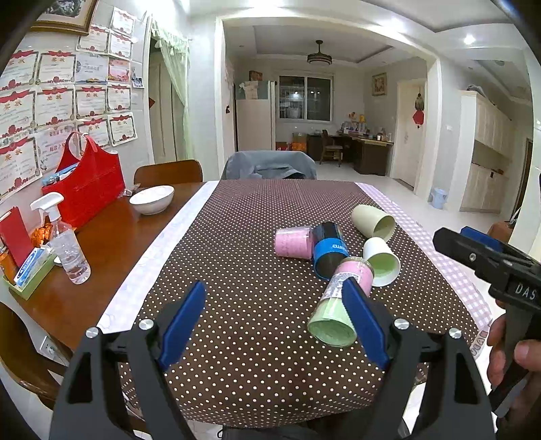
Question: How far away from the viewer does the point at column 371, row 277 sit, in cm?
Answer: Approximately 29.0 centimetres.

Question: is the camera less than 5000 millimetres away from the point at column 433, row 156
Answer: Yes.

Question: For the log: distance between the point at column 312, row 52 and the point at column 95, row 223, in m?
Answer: Approximately 5.019 metres.

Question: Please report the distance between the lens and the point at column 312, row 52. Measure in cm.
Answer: Approximately 335.5 centimetres.

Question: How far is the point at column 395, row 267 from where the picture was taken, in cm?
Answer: Approximately 32.4 centimetres.

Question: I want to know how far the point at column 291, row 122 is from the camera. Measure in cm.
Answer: Approximately 476.1 centimetres.

